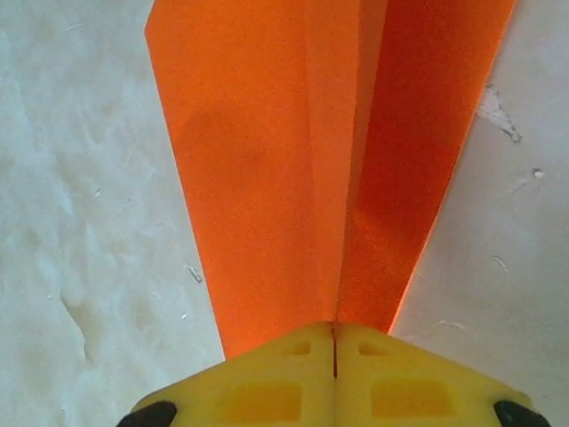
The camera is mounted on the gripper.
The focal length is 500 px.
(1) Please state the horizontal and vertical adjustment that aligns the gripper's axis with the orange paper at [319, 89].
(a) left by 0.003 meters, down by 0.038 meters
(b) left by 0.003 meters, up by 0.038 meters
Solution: (b) left by 0.003 meters, up by 0.038 meters
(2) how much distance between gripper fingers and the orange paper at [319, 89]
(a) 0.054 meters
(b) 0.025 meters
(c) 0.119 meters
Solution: (a) 0.054 meters
